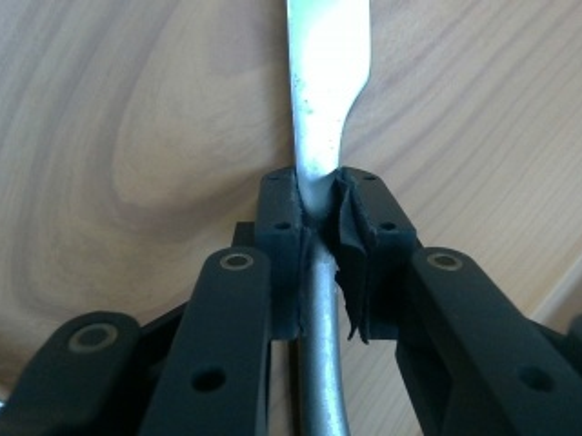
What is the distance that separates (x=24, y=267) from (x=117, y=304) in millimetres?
23

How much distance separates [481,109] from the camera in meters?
0.12

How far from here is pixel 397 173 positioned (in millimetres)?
117

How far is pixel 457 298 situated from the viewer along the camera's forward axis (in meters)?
0.06

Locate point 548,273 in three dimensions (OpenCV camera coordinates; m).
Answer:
(0.093, 0.020, 0.142)

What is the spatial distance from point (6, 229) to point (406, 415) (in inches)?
5.15

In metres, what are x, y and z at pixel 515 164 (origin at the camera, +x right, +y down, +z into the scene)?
(0.074, -0.018, 0.129)

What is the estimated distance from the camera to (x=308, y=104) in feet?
0.31

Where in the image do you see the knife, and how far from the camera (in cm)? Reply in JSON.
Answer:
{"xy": [324, 182], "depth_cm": 9.8}

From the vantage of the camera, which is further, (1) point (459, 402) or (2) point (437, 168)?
(2) point (437, 168)

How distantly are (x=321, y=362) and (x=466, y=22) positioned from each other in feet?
0.34

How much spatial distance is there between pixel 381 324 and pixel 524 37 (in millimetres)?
104

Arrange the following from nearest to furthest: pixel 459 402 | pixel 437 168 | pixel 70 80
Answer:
pixel 459 402 < pixel 70 80 < pixel 437 168

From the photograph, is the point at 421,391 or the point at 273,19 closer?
the point at 421,391

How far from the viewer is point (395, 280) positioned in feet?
0.25

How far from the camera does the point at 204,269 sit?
6.9 centimetres

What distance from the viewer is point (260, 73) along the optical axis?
0.10 meters

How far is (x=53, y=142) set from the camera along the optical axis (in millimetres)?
90
